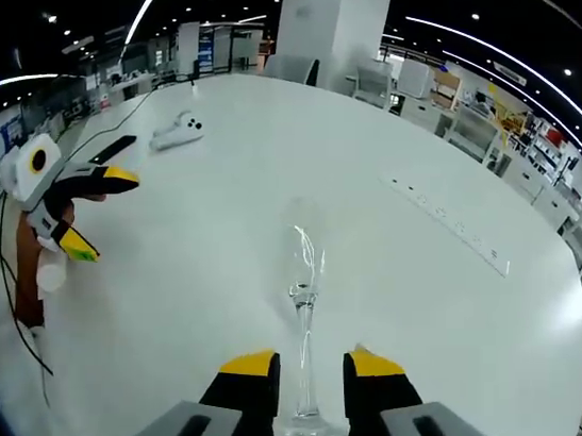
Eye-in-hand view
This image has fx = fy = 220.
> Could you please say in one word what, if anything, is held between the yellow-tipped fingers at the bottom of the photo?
Nothing
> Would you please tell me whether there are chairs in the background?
Yes, there are.
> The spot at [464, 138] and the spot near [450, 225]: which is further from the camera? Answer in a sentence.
Checking the spot at [464, 138] against the spot near [450, 225], the farther from the camera turns out to be the spot at [464, 138].
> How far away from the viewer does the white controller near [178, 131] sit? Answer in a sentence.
The estimated depth of the white controller near [178, 131] from the camera is 42.8 centimetres.
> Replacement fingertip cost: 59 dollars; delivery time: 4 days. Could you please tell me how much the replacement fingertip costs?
59 dollars
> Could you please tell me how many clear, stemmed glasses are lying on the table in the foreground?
There is one clear, stemmed glass on the table.
